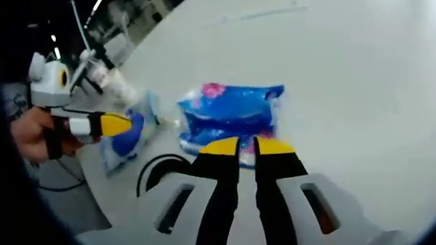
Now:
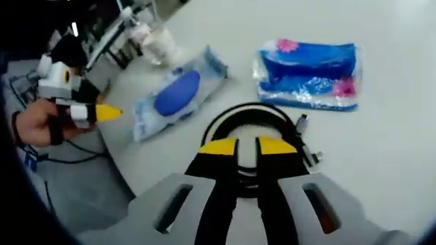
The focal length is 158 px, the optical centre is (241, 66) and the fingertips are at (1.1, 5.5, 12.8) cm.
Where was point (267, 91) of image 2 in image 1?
[187, 142]
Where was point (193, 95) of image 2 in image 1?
[137, 139]
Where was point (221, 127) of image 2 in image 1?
[151, 173]
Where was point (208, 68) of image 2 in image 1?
[149, 113]
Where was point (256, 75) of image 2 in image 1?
[177, 126]
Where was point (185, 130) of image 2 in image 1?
[132, 169]
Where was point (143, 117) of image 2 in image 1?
[105, 154]
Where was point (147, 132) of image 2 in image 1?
[109, 168]
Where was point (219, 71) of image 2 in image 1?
[153, 117]
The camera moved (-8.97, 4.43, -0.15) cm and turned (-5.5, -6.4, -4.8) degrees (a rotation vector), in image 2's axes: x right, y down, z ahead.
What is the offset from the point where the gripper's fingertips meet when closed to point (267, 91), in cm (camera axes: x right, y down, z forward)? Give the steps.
In image 1: (187, 142)
Lens distortion: too large to triangulate
Depth ≈ 19.9 cm
Right of the camera = (x − centre x) × depth / focal length = (267 − 241) × 19.9 / 158 = 3.3 cm
Down from the camera = (y − centre y) × depth / focal length = (91 − 66) × 19.9 / 158 = 3.1 cm
From the fingertips = (right, down, depth) − fingertips = (3.3, 3.1, 19.9) − (1.1, 5.5, 12.8) = (2.2, -2.4, 7.1) cm
Between the fingers? no
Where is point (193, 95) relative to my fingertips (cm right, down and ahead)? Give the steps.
In image 1: (137, 139)
Lens distortion: too large to triangulate
Depth ≈ 24.3 cm
Right of the camera ≈ -7.7 cm
Down from the camera ≈ 4.6 cm
From the fingertips = (right, down, depth) − fingertips = (-7.7, 4.6, 24.3) − (1.1, 5.5, 12.8) = (-8.8, -0.9, 11.5) cm
Between the fingers? no
